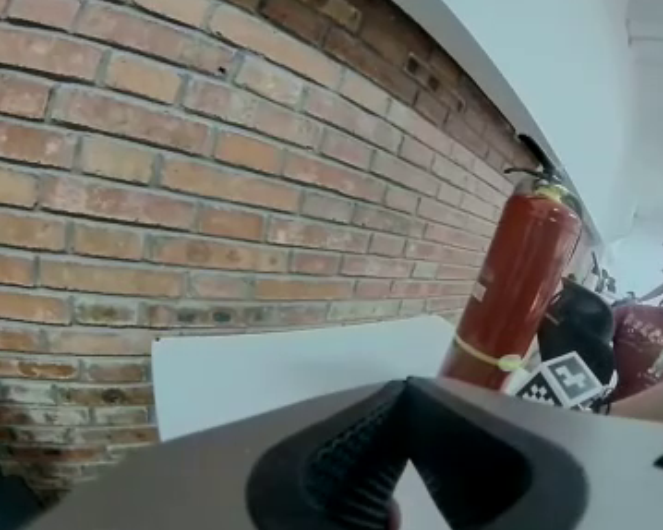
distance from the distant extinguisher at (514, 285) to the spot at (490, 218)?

About 0.639 m

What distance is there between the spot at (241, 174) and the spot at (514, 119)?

About 0.753 m

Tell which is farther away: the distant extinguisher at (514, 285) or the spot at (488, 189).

The spot at (488, 189)

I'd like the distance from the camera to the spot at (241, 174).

About 0.453 m

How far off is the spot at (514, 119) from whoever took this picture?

About 0.633 m

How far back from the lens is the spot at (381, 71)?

About 0.480 m

